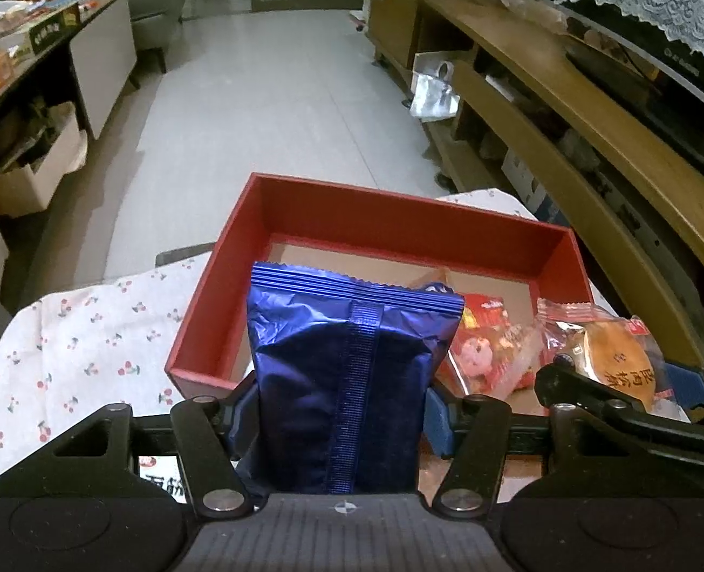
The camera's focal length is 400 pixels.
Query: Camera distance of the spot at (x=91, y=66)? Tell me briefly.
Result: Depth: 71.9 cm.
Query: How far into the scene is the blue foil packet seen at (x=346, y=356), counting from the camera? Tell me briefly.
Result: Looks like 13.3 cm.
Query: Report the depth value at the spot at (x=145, y=558). Tell me briefly.
Result: Approximately 4.3 cm.
Query: How far is the blue foil packet seen at (x=346, y=356) located from the red box seen at (x=400, y=226)? Tell me briefly.
Result: Around 22.7 cm, point to point.
Query: Which is at less depth: the spot at (x=525, y=155) or the spot at (x=688, y=193)? Tell me briefly.
Result: Going with the spot at (x=688, y=193).
Query: Do you think the red box seen at (x=400, y=226) or the spot at (x=616, y=16) is closer to the camera? Reply in plain English.
Result: The red box seen at (x=400, y=226), by the look of it.
Query: The spot at (x=274, y=171) closer than 210 cm to the lens?
Result: yes
